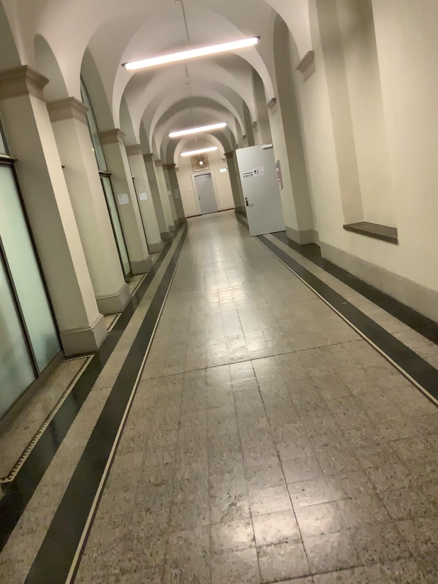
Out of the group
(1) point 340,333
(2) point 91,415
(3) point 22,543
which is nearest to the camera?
(3) point 22,543

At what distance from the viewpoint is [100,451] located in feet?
10.3

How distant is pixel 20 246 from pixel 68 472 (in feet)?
8.40

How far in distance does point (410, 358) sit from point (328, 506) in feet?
5.77

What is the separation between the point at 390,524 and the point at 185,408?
5.83 ft

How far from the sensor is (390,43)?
13.2 feet

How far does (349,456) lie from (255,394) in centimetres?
106

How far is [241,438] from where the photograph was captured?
2.98 m

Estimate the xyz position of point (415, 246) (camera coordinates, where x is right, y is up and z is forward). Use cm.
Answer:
(186, 37, 457)

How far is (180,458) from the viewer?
289 cm

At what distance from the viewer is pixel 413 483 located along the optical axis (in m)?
2.27

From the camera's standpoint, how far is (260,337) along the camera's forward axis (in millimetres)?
4742

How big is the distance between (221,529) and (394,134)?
141 inches

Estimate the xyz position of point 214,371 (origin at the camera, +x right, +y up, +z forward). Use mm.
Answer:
(-29, -733, 4109)

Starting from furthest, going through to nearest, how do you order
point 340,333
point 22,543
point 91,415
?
point 340,333, point 91,415, point 22,543

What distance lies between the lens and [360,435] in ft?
9.00

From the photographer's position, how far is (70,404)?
13.3ft

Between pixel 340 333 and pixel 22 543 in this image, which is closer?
pixel 22 543

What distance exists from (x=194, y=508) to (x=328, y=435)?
895 millimetres

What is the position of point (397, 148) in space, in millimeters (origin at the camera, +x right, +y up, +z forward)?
(1601, 1228, 4324)

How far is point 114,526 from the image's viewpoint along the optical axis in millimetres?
2387
